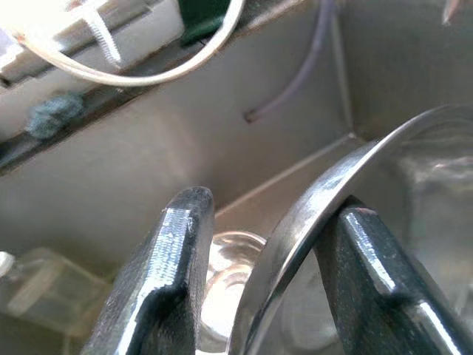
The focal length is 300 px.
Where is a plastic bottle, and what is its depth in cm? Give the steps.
Position in the image: (46, 291)
Edges: (37, 323), (60, 255)
Span in the image = sqrt((60 - 37)^2 + (323 - 255)^2) = 72 px
Physical span: about 8.9 cm
Depth = focal length * physical span / span in the image = 300 * 8.9 / 72 = 37.1 cm
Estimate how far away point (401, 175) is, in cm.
14.3
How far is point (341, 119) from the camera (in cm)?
43.3
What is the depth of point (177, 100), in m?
0.340
